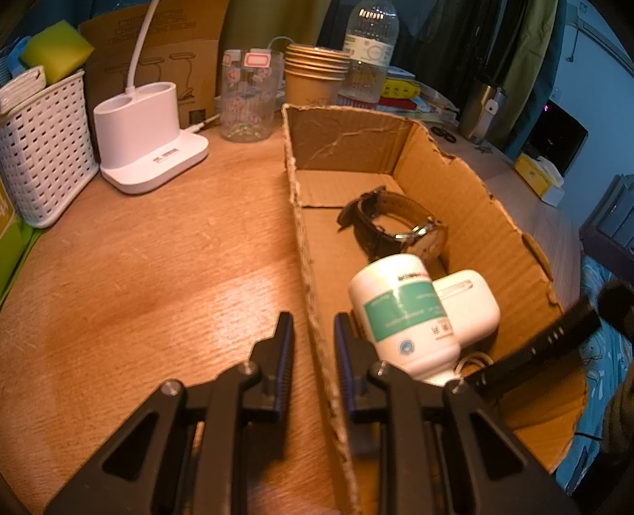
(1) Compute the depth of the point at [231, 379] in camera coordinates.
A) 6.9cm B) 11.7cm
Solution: A
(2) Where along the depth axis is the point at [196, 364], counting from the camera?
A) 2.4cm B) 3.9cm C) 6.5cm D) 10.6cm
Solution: D
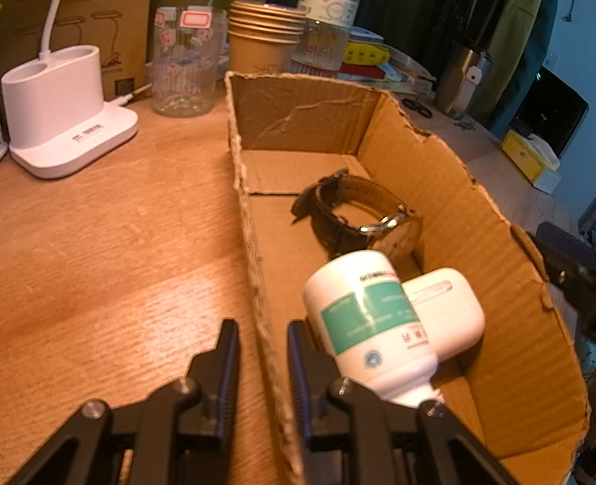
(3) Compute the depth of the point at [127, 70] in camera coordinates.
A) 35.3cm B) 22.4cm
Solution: B
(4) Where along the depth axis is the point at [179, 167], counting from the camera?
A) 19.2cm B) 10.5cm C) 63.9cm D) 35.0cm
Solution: A
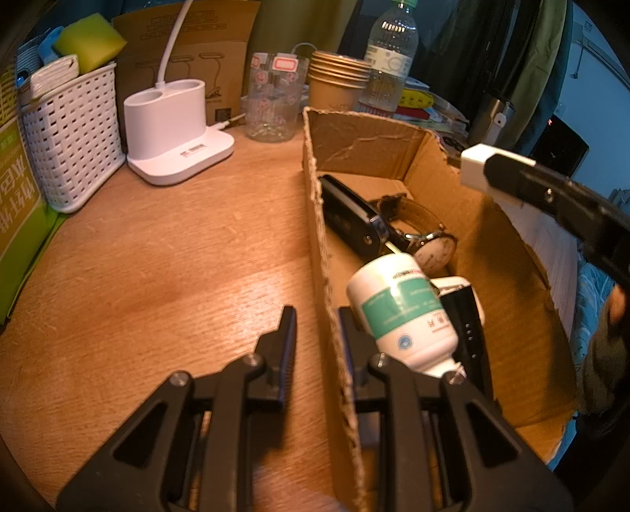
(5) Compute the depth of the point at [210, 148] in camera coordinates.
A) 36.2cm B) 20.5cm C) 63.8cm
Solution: B
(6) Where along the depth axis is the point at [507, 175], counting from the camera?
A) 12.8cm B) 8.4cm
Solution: B
